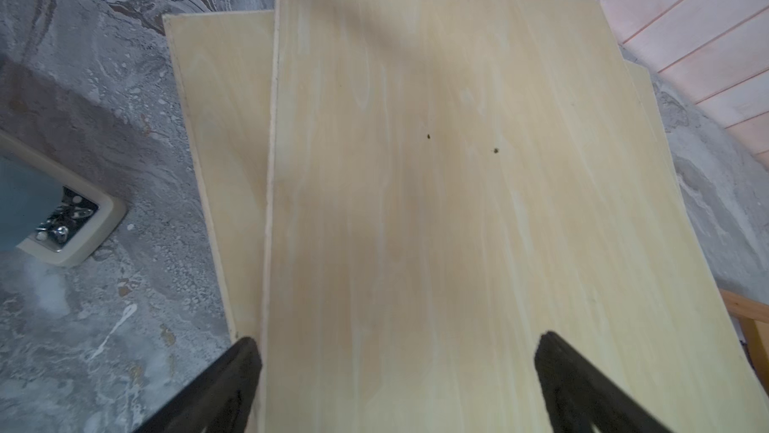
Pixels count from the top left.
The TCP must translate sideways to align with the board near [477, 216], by 4.9 cm to the right.
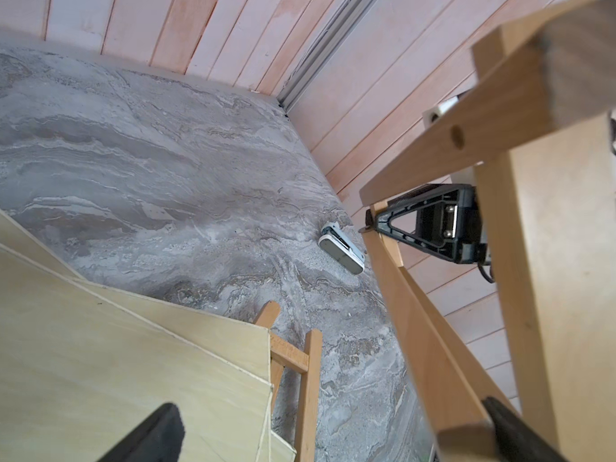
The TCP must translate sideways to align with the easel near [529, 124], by 4.0 cm to the right.
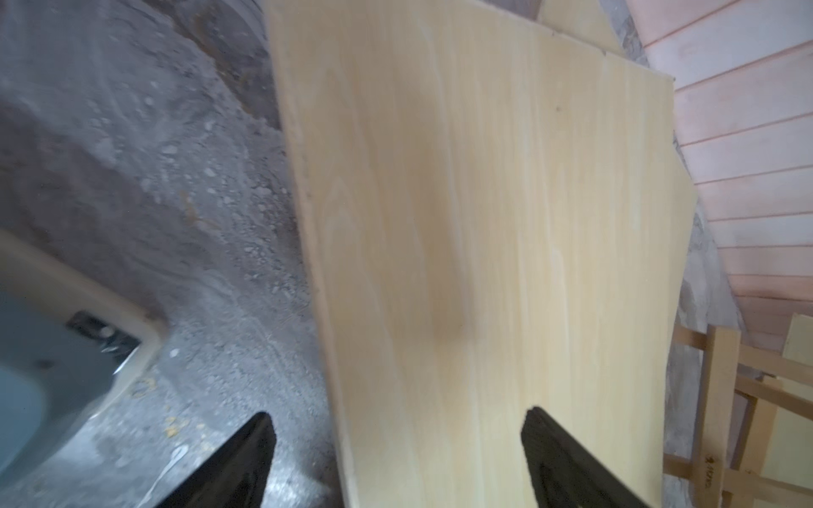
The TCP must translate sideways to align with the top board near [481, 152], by 3.4 cm to the right.
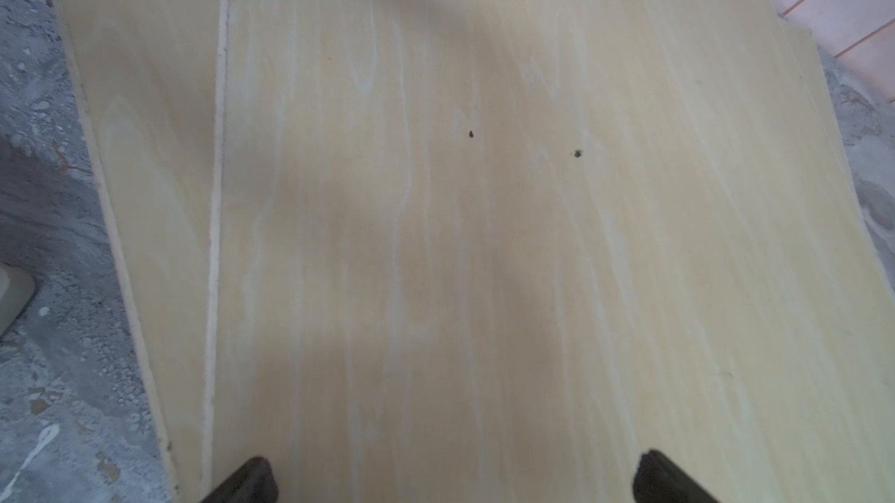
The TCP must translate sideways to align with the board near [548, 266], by 3.6 cm to the right.
